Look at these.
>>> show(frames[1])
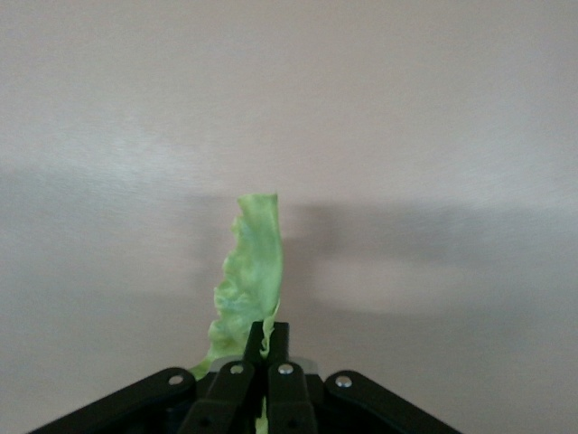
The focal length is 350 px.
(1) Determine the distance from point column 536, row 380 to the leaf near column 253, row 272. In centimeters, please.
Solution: 17.9
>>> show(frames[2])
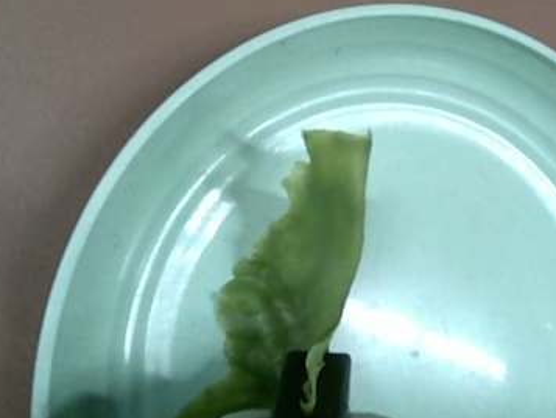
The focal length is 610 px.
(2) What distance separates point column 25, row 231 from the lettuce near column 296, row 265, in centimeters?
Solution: 6.8
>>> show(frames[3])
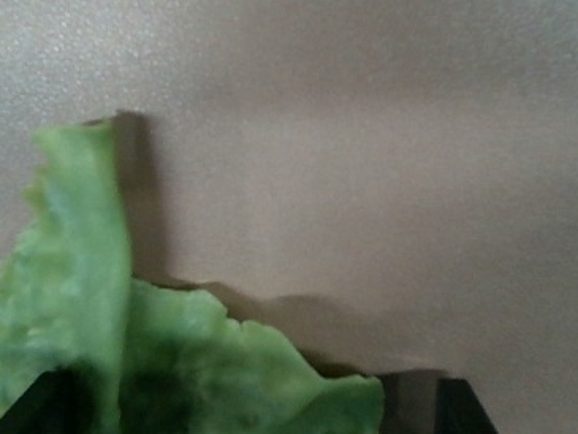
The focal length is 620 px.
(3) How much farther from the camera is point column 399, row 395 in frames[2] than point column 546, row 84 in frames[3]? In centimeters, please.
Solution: 4.9
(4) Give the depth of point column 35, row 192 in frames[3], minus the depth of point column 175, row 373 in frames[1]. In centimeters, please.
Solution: 2.3
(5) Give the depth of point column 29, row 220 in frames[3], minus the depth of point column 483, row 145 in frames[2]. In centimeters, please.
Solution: -4.9
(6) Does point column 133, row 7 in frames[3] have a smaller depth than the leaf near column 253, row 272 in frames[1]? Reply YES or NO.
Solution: YES
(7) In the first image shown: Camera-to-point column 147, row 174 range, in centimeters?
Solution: 19.3
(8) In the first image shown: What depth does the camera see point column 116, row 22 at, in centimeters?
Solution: 18.8
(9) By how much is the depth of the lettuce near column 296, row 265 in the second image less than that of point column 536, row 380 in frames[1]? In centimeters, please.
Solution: 4.3
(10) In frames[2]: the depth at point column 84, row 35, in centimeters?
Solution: 16.9
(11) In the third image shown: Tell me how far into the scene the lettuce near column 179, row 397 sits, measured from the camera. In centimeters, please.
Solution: 14.7
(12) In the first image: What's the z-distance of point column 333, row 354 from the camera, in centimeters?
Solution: 19.9
